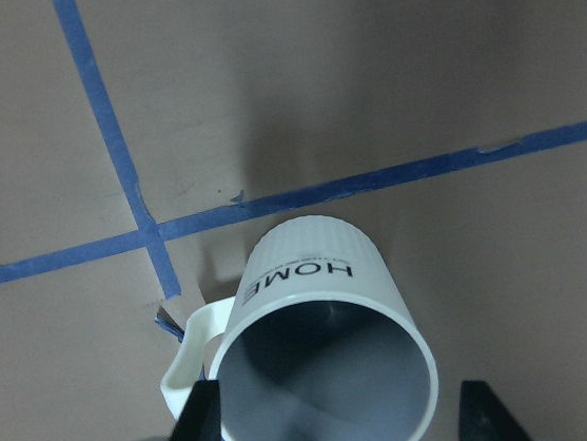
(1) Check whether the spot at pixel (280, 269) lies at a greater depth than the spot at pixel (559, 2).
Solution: No.
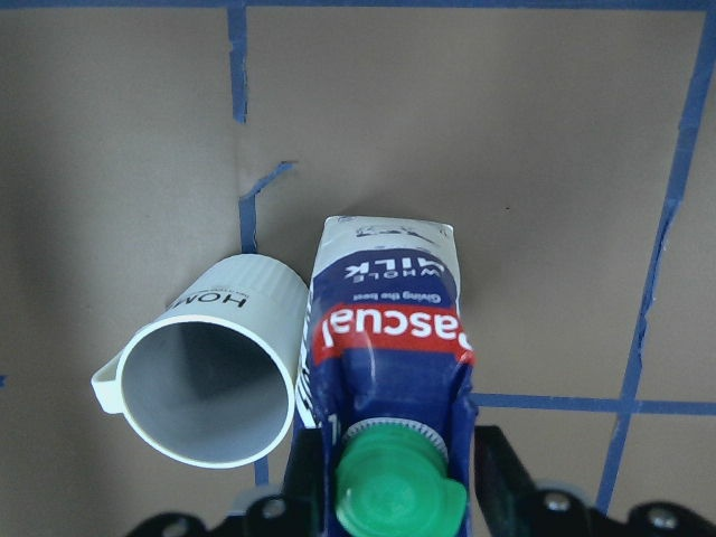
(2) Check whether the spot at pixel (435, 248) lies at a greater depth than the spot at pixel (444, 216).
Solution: No.
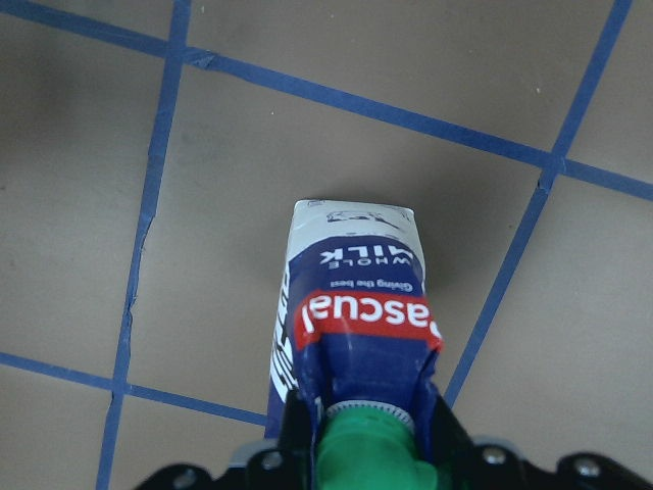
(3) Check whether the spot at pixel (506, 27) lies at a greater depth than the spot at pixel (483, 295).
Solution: No.
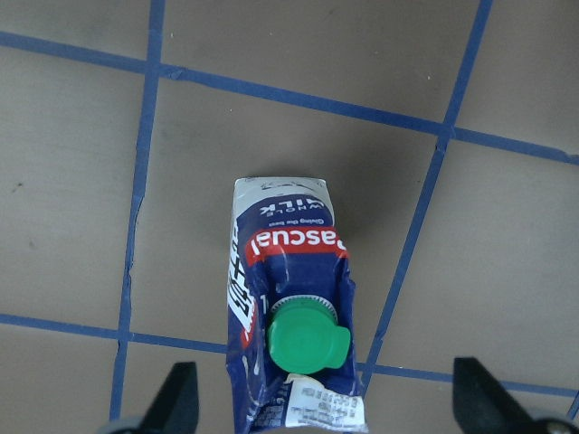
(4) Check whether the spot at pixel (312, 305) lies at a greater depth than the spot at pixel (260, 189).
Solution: No.
